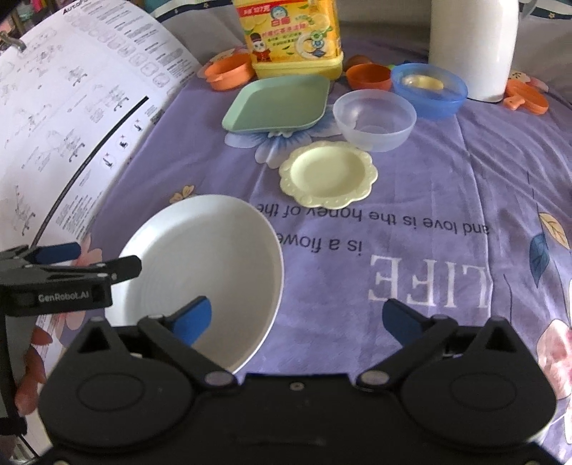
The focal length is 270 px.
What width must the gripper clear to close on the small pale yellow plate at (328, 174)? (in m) Around 0.102 m, I'd say.
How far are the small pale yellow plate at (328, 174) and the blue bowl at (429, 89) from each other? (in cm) About 23.5 cm.
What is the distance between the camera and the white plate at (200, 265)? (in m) Roughly 0.230 m from the viewpoint.
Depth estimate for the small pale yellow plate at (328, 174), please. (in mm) That's 269 mm.
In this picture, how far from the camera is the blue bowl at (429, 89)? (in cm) Approximately 32.0 cm.
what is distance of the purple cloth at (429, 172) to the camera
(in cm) Approximately 25.0 cm.
